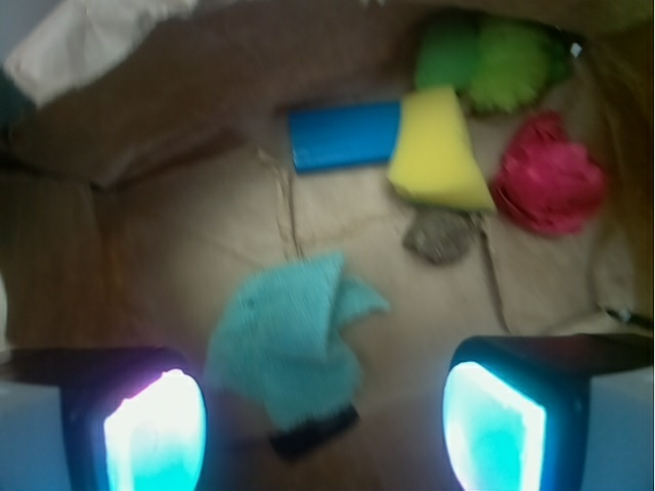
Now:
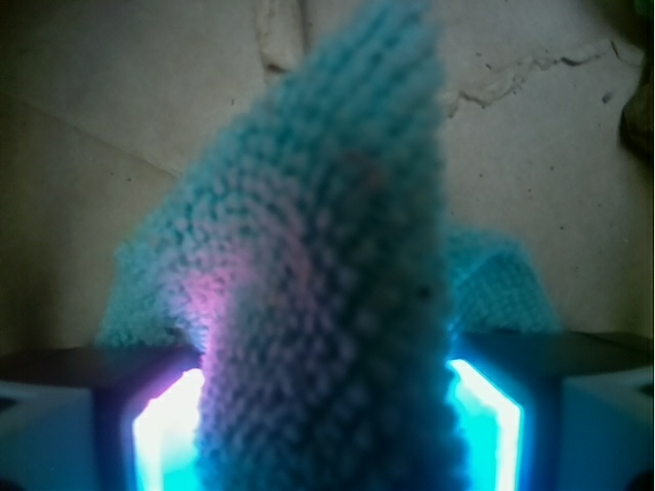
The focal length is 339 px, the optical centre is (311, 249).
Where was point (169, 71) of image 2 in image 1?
[239, 228]
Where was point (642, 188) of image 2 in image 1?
[412, 261]
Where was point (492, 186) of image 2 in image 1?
[355, 264]
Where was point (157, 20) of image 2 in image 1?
[233, 209]
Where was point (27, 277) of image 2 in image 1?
[179, 307]
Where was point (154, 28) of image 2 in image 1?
[232, 212]
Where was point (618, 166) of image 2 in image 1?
[401, 254]
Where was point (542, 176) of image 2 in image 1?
[373, 260]
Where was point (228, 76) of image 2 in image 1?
[261, 230]
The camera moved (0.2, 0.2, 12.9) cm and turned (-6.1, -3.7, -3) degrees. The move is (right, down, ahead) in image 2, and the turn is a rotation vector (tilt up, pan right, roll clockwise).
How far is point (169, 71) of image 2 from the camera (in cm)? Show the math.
Same point in image 1: (239, 228)
Lens distortion: too large to triangulate
Depth by eye ≈ 6.9 cm
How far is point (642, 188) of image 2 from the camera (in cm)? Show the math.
Same point in image 1: (412, 261)
Lens distortion: too large to triangulate
Depth by eye ≈ 6.4 cm
